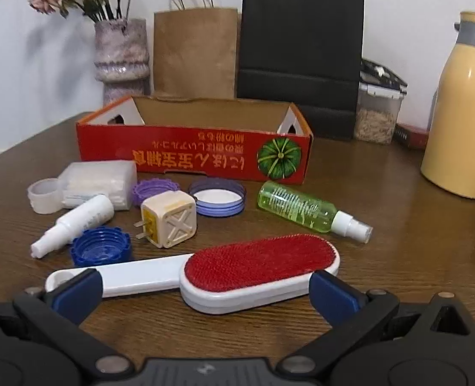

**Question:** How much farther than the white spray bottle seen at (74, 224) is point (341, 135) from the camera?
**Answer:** About 14.8 in

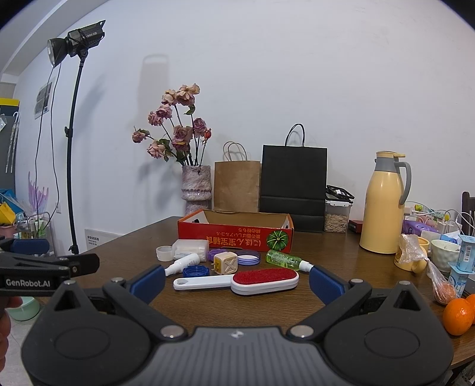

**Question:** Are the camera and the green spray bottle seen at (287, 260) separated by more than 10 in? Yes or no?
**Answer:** Yes

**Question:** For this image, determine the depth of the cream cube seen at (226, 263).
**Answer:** About 17.6 in

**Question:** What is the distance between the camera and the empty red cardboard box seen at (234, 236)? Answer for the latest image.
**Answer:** About 23.5 in

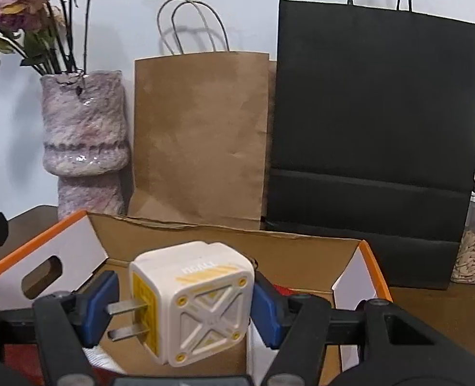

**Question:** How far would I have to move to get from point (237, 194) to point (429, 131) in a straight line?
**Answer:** About 9.9 in

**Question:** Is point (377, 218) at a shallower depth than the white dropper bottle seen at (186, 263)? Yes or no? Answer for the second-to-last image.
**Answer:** No

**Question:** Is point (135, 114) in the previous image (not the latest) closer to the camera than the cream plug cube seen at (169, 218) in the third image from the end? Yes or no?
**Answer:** No

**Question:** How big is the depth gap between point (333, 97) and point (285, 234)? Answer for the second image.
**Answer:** About 9.0 in

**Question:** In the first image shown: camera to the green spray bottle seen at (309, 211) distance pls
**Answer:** About 12.5 in

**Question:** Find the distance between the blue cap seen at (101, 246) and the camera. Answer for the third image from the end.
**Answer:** About 9.9 in

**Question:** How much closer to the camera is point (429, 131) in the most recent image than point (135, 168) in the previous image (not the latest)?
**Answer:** 28.5 in

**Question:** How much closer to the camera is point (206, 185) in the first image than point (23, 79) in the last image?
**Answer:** 7.5 in

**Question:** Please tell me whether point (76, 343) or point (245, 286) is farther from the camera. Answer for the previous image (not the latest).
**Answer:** Point (245, 286)

